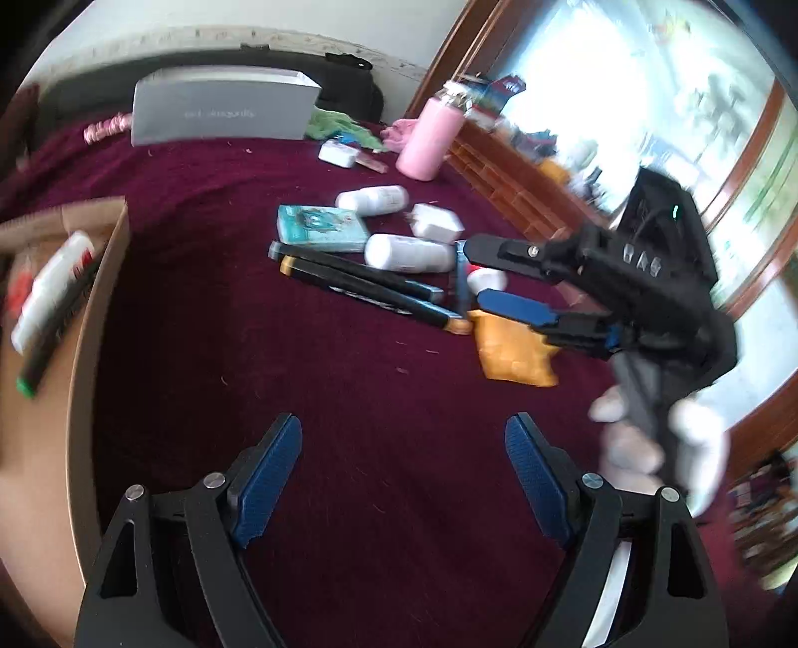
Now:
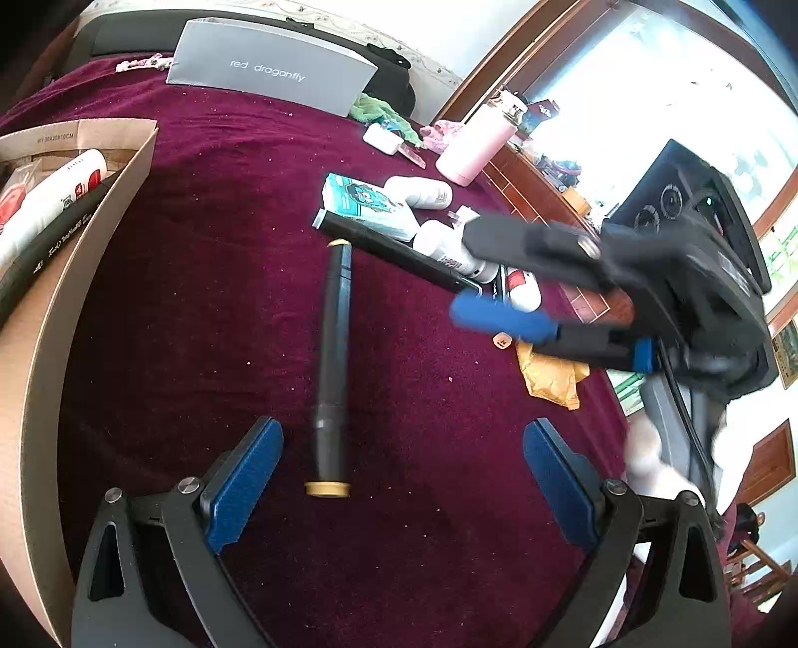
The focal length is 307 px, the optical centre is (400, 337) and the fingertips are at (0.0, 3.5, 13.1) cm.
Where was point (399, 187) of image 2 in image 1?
[346, 202]
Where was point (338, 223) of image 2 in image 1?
[288, 252]
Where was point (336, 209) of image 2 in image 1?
[287, 239]
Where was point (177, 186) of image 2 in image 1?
[157, 243]
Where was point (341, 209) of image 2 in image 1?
[292, 238]
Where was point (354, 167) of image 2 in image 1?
[309, 191]
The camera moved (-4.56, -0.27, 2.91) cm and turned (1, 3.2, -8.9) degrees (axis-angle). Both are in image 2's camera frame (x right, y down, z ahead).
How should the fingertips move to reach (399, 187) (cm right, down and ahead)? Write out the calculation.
In image 1: (346, 202)
Lens distortion: small
With the camera's turn undone = (346, 202) rotated by (-1, -3.2, 8.9) degrees = (350, 199)
Disparity in x = 350 - 399 = -49 px
Pixels from centre = 350 - 400 = -50 px
Depth = (focal length * move right - pixels from centre * move ahead) / disparity = (307 * (-4.56) - (-50) * 2.91) / (-49) = (-1399.92 - (-145.5)) / (-49) = -1254.42 / (-49) = 25.6 cm
Right of the camera ≈ -0.1 cm
Down from the camera ≈ -13.8 cm
Offset = (right, down, depth) - fingertips = (-0.1, -13.8, 25.6) - (0.0, 3.5, 13.1) = (-0.1, -17.3, 12.5) cm
Would closing now pinch that exact spot? no
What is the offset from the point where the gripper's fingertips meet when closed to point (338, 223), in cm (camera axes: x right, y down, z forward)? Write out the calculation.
In image 1: (288, 252)
Lens distortion: too large to triangulate
Estimated depth ≈ 18.5 cm
Right of the camera ≈ -4.0 cm
Down from the camera ≈ -7.4 cm
Offset = (right, down, depth) - fingertips = (-4.0, -7.4, 18.5) - (0.0, 3.5, 13.1) = (-4.0, -10.9, 5.4) cm
Would closing now pinch that exact spot? no
